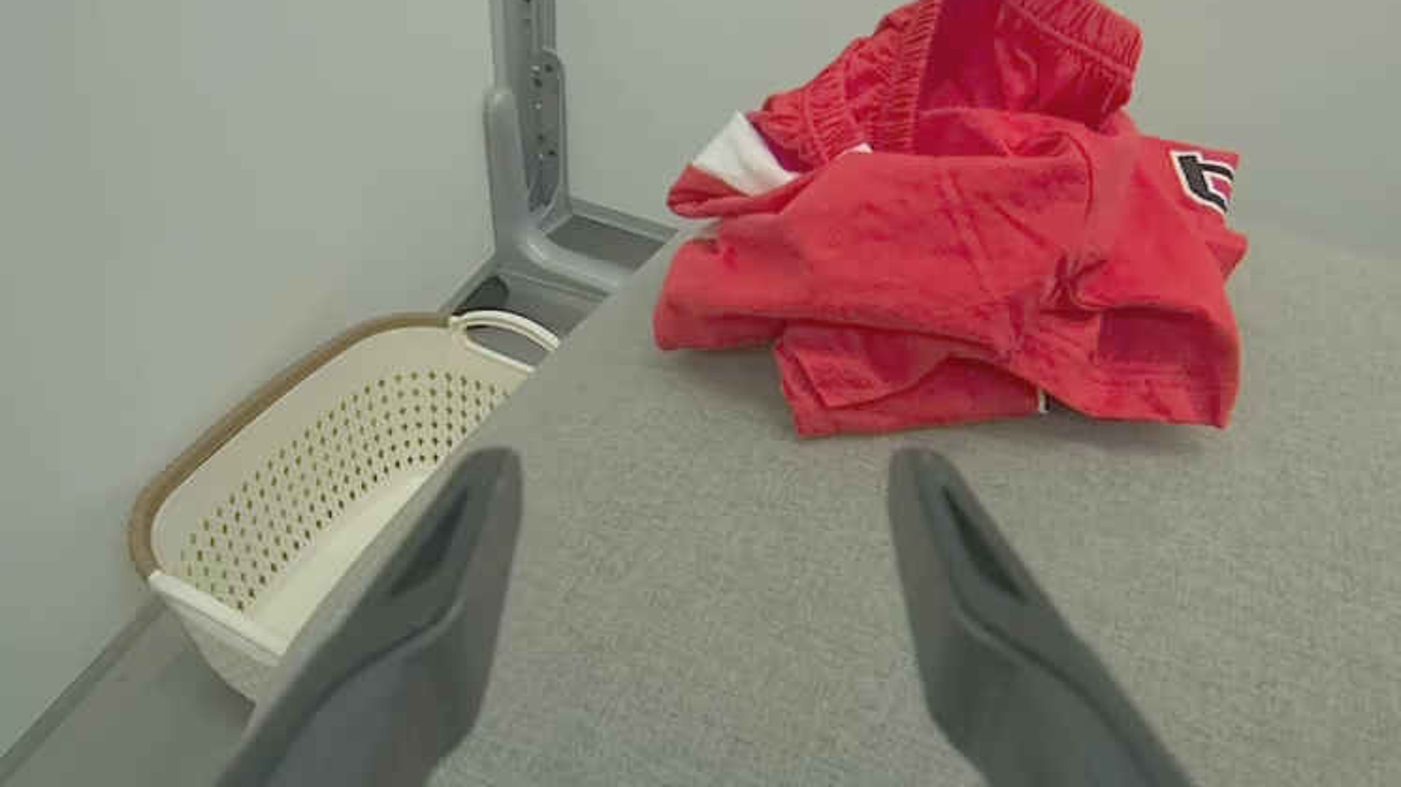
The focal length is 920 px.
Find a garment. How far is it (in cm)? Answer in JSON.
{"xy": [978, 228], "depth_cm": 28.5}
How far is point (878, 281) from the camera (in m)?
0.29
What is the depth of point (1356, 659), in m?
0.27
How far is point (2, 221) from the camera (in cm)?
42.6
